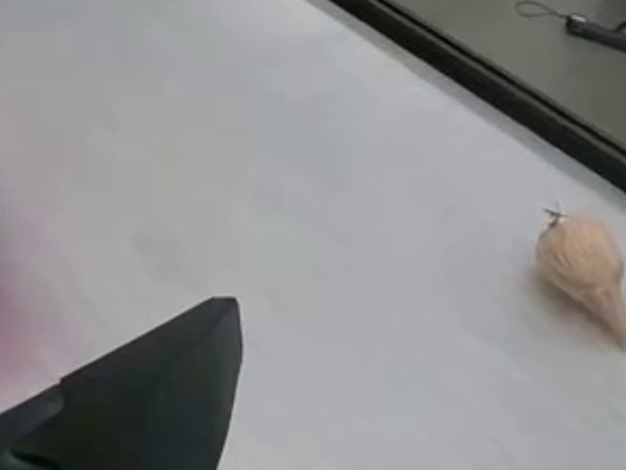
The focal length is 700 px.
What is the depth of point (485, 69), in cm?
49.9
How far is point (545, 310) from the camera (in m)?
0.366
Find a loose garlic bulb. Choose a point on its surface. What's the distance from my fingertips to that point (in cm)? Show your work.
Where the fingertips would meet: at (456, 323), depth: about 10.9 cm
Loose garlic bulb: at (584, 269), depth: about 34.7 cm
Forward = object depth - fingertip depth = 34.7 - 10.9 = 23.8 cm
Right of the fingertips: about 8.7 cm
Down from the fingertips: about 1.4 cm
Straight-line distance = sqrt(forward^2 + right^2 + down^2) = sqrt(23.8^2 + 8.7^2 + 1.4^2) = 25.4 cm
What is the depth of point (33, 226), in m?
0.350
